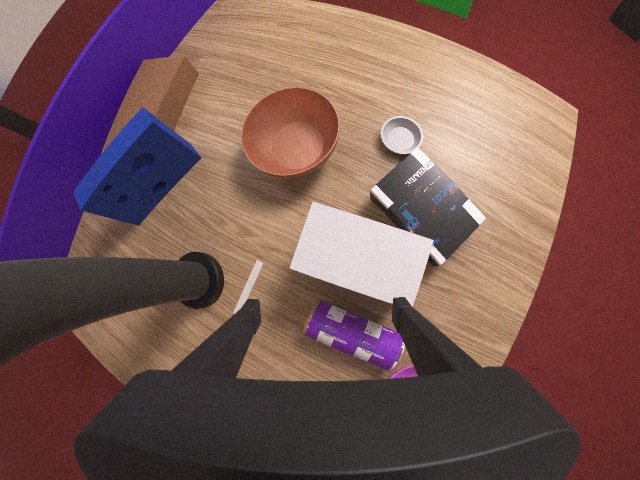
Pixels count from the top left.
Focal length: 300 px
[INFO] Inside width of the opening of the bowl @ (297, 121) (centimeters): 14 centimeters
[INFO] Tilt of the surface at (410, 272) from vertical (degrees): 90 deg
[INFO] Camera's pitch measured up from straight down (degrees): 11 deg
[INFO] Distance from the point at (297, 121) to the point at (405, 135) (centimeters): 17 centimeters
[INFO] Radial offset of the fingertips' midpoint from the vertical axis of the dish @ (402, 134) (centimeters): 25 centimeters
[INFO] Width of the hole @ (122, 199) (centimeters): 2 centimeters
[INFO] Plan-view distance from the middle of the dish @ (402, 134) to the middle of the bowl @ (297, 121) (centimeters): 16 centimeters
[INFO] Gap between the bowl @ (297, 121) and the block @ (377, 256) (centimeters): 6 centimeters
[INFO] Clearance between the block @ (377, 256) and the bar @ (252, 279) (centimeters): 7 centimeters
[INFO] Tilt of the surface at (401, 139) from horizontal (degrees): 0 deg
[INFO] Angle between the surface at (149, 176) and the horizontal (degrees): 90 deg
